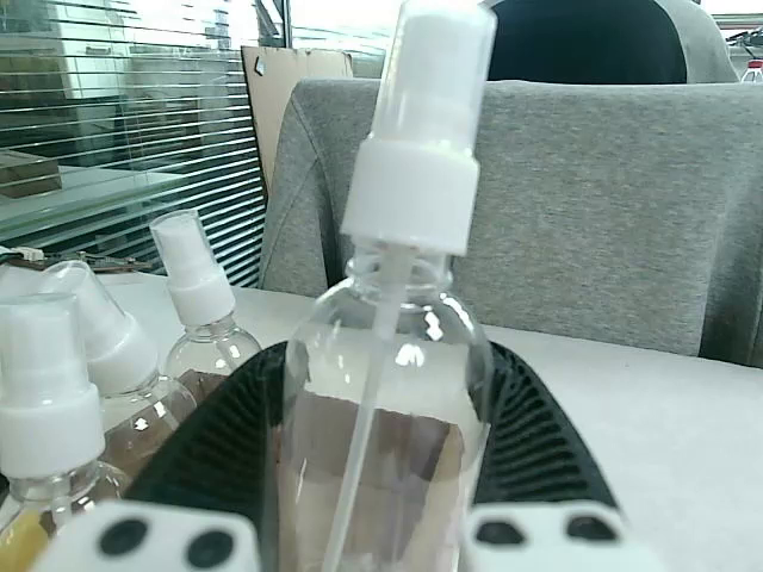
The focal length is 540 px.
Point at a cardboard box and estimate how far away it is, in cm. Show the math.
Location: (28, 173)
Opposite edges: (30, 155), (30, 194)
Size in pixels = 194 − 155 = 39 px
True size ≈ 6.1 cm
Distance from the camera = focal length × true size ÷ size in pixels = 540 × 6.1 ÷ 39 = 84.5 cm
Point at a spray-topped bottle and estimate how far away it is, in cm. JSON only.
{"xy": [388, 372], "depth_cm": 10.5}
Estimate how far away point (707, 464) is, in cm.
29.0
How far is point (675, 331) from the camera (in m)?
0.371
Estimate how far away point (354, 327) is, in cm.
10.7
